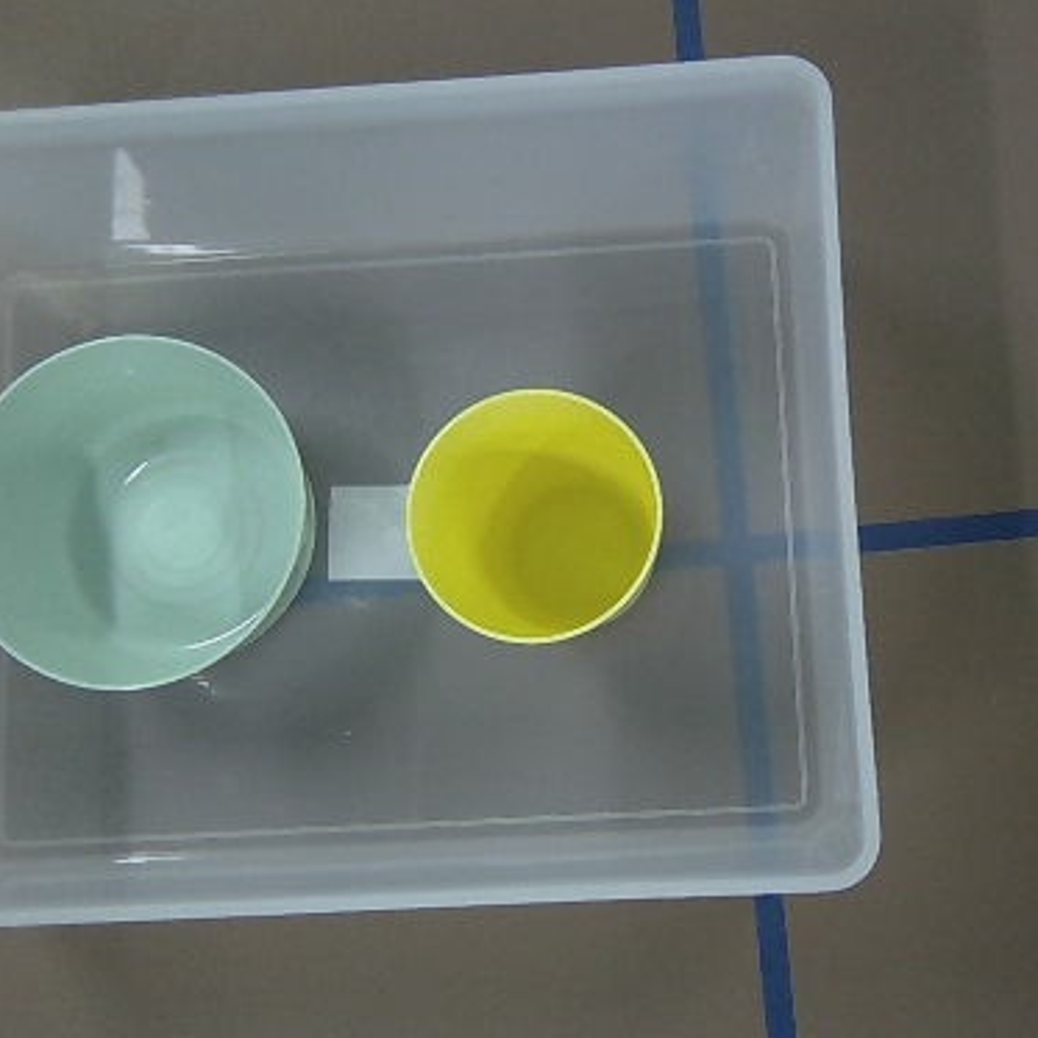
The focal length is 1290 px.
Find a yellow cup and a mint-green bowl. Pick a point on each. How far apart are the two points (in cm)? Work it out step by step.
Yellow cup: at (535, 499), depth ≈ 46.8 cm
Mint-green bowl: at (134, 516), depth ≈ 47.9 cm
Offset across the image ≈ 15.0 cm
Depth offset = 47.9 − 46.8 = 1.1 cm
Total distance = √(offset across the image² + depth offset²) = √(15.0² + 1.1²) = 15.0 cm
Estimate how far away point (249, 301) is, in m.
0.489
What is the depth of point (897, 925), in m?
0.449
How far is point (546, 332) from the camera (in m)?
0.482
